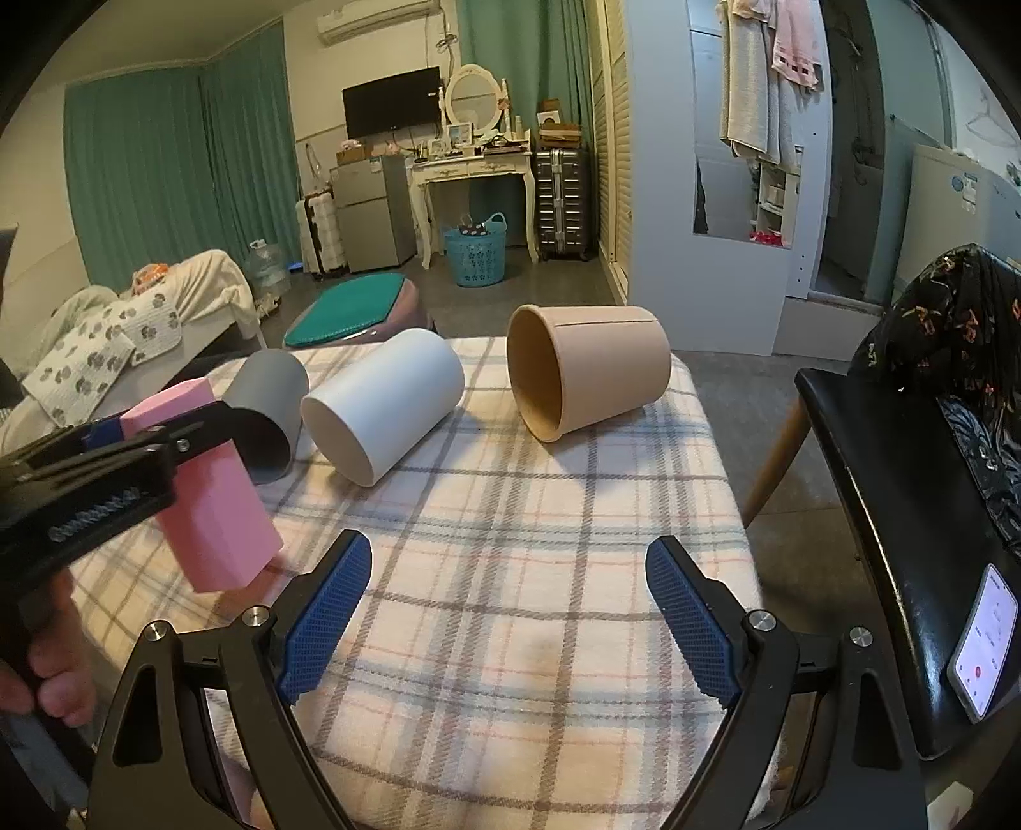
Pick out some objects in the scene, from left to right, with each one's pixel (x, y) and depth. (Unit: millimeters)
- gray cylindrical container: [265, 395]; 239 mm
- white cylindrical container: [367, 416]; 214 mm
- gray mini fridge: [371, 197]; 2151 mm
- green cushioned stool: [372, 308]; 627 mm
- white vanity table: [473, 98]; 1882 mm
- blue plastic basket: [475, 261]; 1897 mm
- gray mini fridge: [563, 206]; 2034 mm

